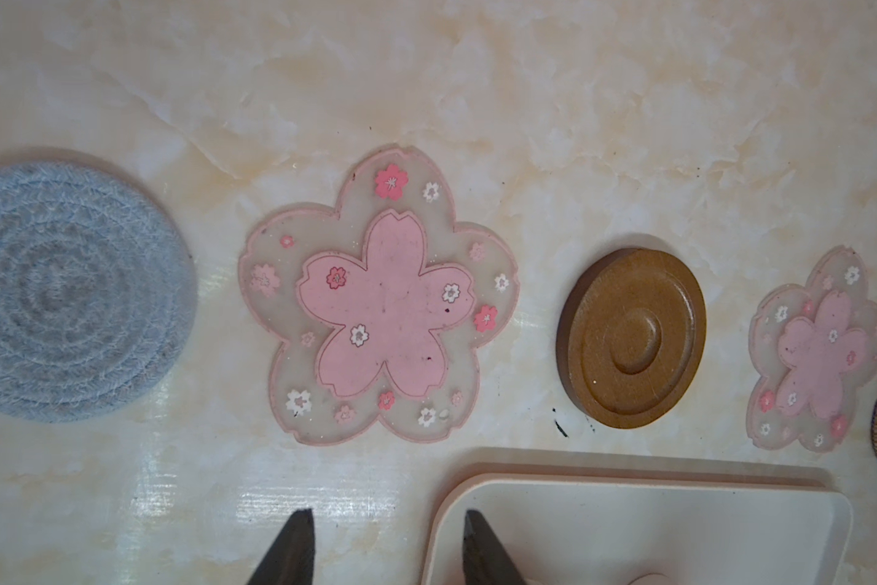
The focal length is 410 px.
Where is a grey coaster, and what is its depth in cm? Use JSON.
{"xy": [53, 292], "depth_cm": 18.1}
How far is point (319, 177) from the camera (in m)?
0.209
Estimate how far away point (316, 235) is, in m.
0.211
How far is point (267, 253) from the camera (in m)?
0.207
